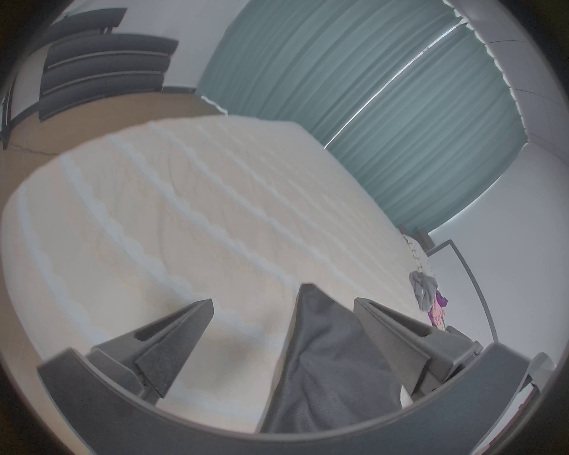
- Tell me how far into the scene the point at [167, 305] sits, measured from the camera.
- Looks like 101 millimetres.
- Could you check if the point at [326, 253] is closer to the camera than 200 millimetres?
- no
- Range to the point at [332, 130]?
- The depth is 1283 millimetres.
